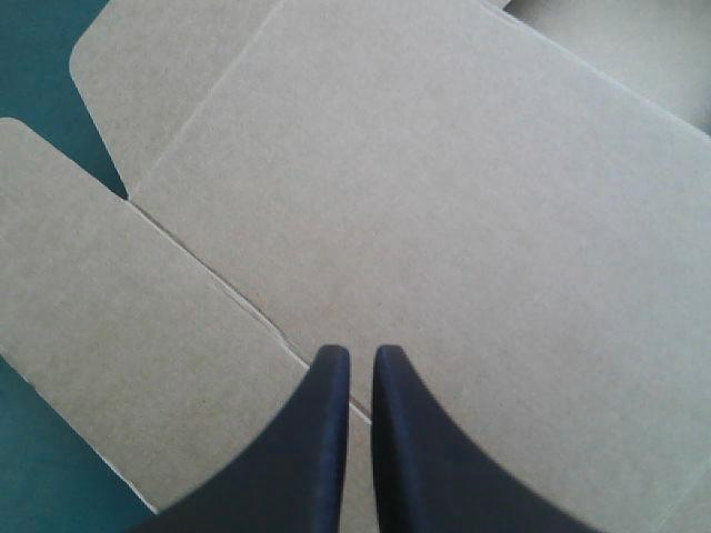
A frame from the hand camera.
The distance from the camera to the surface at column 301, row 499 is 6.5 cm.
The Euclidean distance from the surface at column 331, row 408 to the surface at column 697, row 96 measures 32.8 cm.
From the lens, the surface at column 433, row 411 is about 9.1 cm away.
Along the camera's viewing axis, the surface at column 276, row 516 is 6.1 cm out.
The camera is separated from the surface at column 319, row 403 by 9.1 cm.
